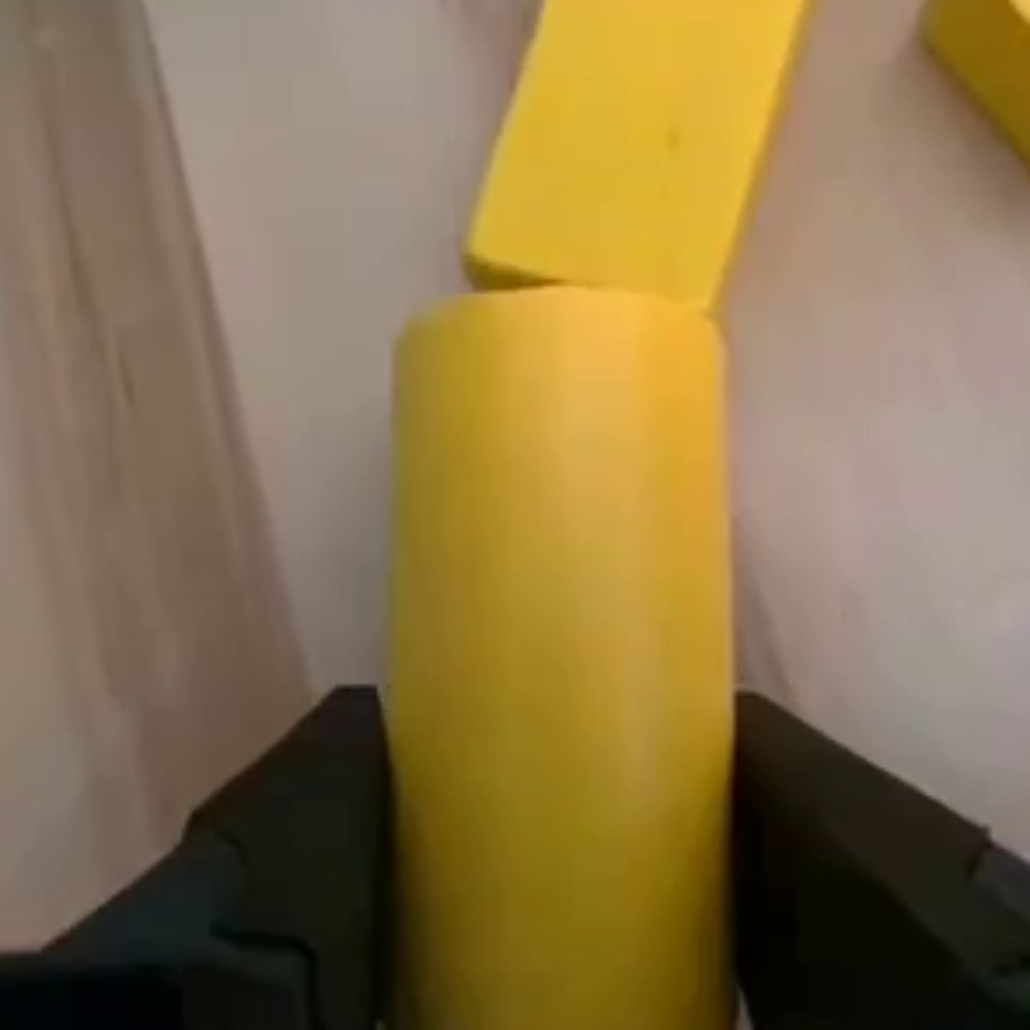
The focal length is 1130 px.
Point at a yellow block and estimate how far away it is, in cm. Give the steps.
Pixel: (556, 700)
Endpoints: (389, 682), (731, 682)
Apparent size = 731 - 389 = 342 px
Real size: about 2.7 cm
Distance from the camera = focal length * real size / apparent size = 1130 * 2.7 / 342 = 8.9 cm
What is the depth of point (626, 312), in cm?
8.9
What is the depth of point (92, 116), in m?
0.122
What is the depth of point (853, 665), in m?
0.102
